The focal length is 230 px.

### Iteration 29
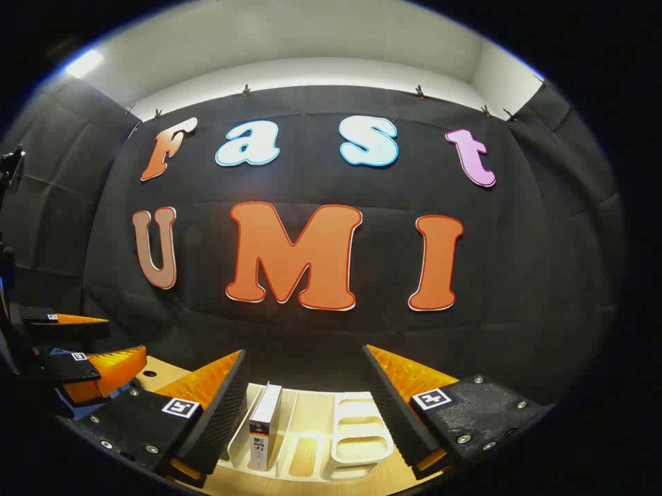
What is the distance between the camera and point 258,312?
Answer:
Around 22.6 in.
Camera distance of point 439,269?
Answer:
Around 21.9 in.
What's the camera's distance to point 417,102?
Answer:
Around 25.5 in.
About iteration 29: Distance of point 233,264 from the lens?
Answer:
Around 22.6 in.

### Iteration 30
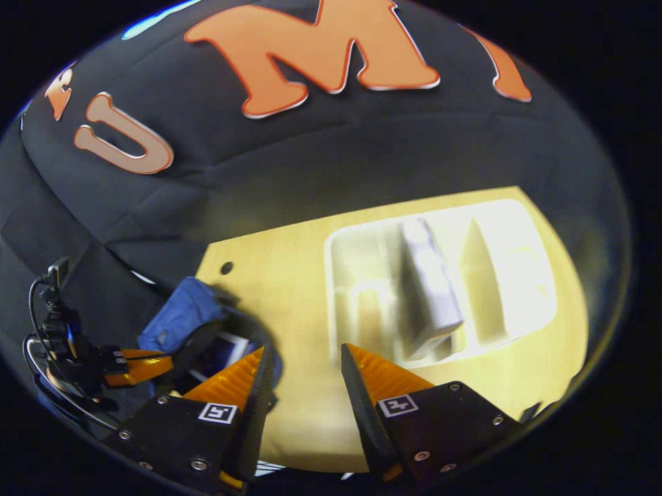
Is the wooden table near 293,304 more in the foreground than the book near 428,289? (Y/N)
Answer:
N.
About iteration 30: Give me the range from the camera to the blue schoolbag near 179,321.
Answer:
Around 16.4 in.
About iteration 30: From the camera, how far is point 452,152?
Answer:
Around 17.1 in.
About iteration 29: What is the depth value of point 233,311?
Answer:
Around 22.7 in.
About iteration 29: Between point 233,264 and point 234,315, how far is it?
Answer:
Around 6.8 in.
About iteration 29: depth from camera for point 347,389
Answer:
Around 23.3 in.
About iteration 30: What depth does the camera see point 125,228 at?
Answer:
Around 20.6 in.
